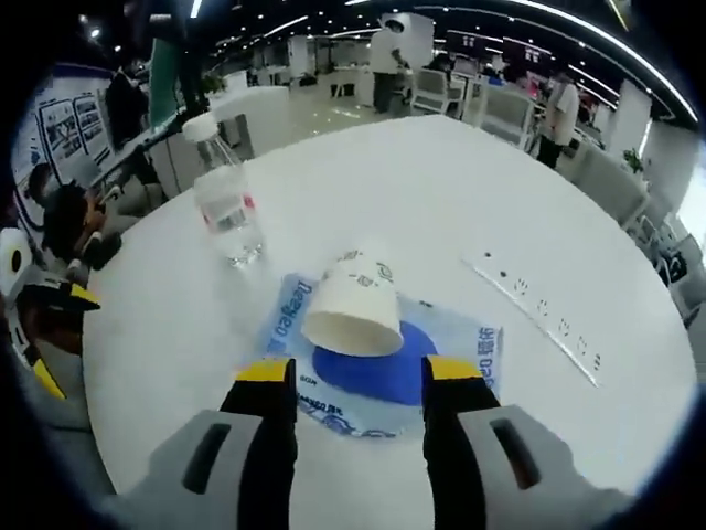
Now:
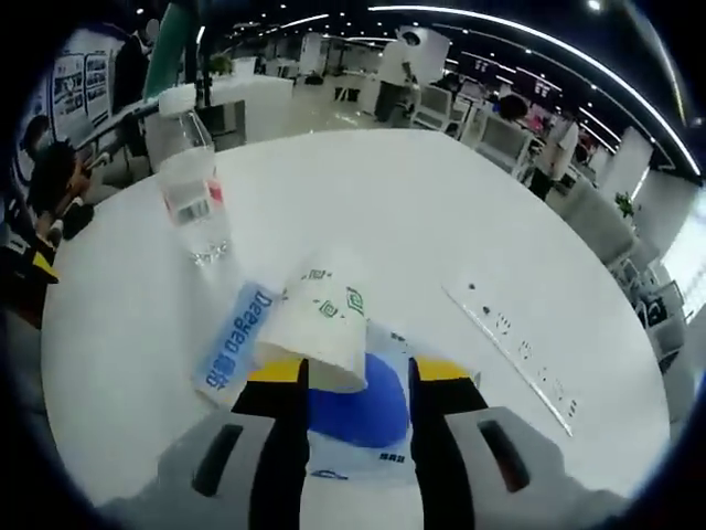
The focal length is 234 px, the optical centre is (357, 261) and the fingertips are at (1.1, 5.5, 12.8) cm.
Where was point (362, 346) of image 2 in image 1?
[395, 314]
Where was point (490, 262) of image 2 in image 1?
[505, 230]
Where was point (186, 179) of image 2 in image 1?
[223, 193]
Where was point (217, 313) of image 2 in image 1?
[263, 305]
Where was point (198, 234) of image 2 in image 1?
[235, 240]
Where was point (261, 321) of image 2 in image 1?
[305, 306]
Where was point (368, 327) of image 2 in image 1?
[399, 298]
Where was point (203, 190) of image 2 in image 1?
[238, 200]
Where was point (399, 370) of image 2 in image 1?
[430, 332]
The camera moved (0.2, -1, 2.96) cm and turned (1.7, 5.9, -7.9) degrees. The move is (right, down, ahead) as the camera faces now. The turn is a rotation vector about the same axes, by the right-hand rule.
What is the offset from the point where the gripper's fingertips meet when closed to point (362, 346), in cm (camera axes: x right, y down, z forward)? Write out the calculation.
Same point in image 1: (395, 314)
Lens distortion: too large to triangulate
Depth ≈ 12.8 cm
Right of the camera ≈ 0.3 cm
Down from the camera ≈ 4.9 cm
From the fingertips = (right, down, depth) - fingertips = (0.3, 4.9, 12.8) - (1.1, 5.5, 12.8) = (-0.8, -0.6, 0.0) cm
Between the fingers? yes
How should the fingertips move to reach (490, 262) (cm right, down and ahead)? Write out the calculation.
Same point in image 1: (505, 230)
Lens distortion: too large to triangulate
Depth ≈ 28.8 cm
Right of the camera ≈ 18.5 cm
Down from the camera ≈ 0.1 cm
From the fingertips = (right, down, depth) - fingertips = (18.5, 0.1, 28.8) - (1.1, 5.5, 12.8) = (17.4, -5.4, 16.0) cm
Between the fingers? no
